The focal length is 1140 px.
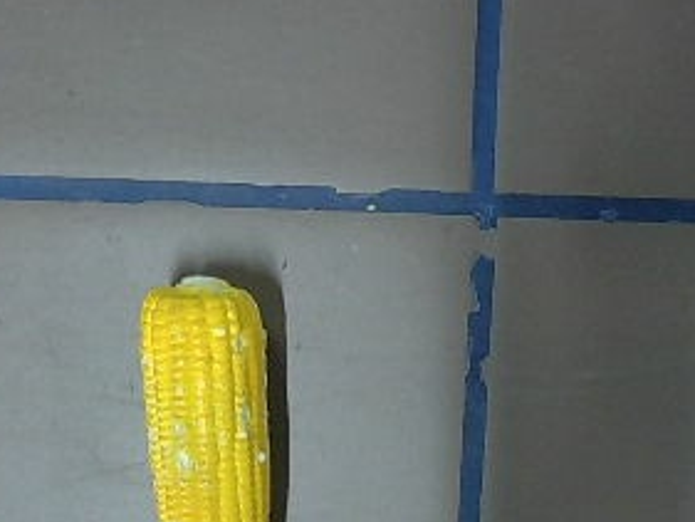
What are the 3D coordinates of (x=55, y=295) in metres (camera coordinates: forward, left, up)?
(0.506, 0.126, -0.016)

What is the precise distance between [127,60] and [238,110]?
0.163 ft

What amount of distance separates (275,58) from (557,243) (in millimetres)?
141

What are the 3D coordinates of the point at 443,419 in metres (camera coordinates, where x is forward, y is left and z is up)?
(0.503, -0.043, -0.070)

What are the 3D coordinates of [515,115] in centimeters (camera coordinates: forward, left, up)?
(48.2, -7.0, 6.1)

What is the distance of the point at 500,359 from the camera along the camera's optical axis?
1.630 ft

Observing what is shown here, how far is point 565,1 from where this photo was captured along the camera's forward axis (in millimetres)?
474

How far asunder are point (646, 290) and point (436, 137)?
0.112 meters

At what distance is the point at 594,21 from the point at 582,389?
15.6 cm

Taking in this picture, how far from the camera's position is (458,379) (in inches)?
19.66

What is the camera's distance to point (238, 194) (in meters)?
0.494

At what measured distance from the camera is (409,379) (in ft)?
1.644

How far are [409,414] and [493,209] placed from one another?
0.320 ft

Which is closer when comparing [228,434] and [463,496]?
[228,434]

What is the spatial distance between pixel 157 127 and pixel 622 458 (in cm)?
24.8

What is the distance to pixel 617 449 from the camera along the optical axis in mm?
499

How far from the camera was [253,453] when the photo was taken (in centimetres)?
48.3

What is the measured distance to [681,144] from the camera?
47.9 cm

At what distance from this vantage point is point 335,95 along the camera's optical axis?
48.6 centimetres
